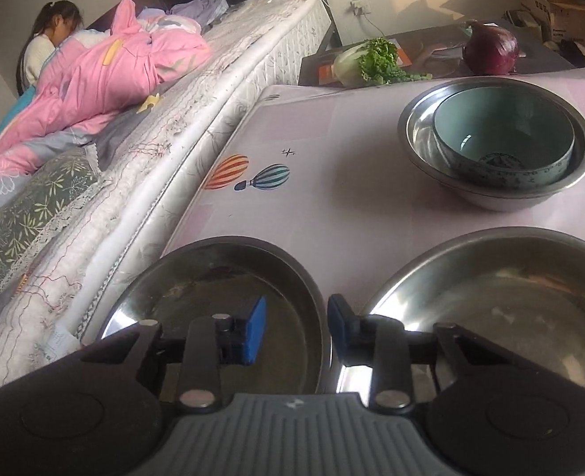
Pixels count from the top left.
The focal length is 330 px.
1. Give the pixel coordinates of a steel bowl.
(418,140)
2. Need to know how much deeper the spot at (427,21) is than the spot at (78,232). (Unit: cm) Tell me briefly.
Just about 103.5 cm.
